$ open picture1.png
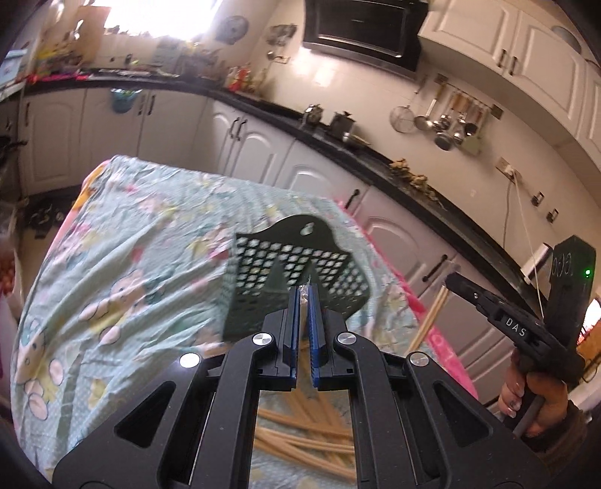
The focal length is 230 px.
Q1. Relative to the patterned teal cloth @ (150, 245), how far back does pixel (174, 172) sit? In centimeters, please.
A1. 20.9

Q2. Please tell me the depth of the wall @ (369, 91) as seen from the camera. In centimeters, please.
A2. 116.4

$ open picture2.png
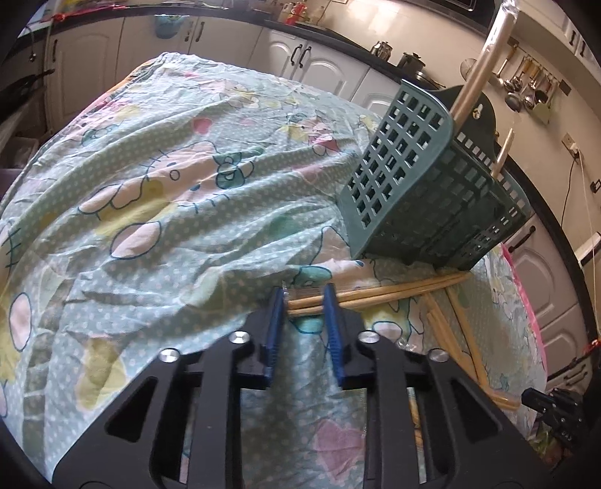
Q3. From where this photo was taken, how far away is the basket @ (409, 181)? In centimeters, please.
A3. 12.1

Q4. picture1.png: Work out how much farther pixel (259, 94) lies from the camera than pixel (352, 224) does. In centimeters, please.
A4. 89.5

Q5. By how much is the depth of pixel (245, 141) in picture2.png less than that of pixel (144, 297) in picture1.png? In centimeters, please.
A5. 4.6

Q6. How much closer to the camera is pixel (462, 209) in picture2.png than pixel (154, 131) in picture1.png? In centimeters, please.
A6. 96.6

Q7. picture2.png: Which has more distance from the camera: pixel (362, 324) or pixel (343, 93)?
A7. pixel (343, 93)

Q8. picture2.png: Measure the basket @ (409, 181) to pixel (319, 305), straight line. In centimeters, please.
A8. 8.8

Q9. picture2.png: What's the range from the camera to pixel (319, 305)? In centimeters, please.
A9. 12.6

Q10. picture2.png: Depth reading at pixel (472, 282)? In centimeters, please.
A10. 22.1

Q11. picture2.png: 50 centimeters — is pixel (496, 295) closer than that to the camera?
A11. yes

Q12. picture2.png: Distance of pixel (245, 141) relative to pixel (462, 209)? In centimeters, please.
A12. 19.7

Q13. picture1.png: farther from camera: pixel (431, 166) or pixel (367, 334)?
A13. pixel (431, 166)

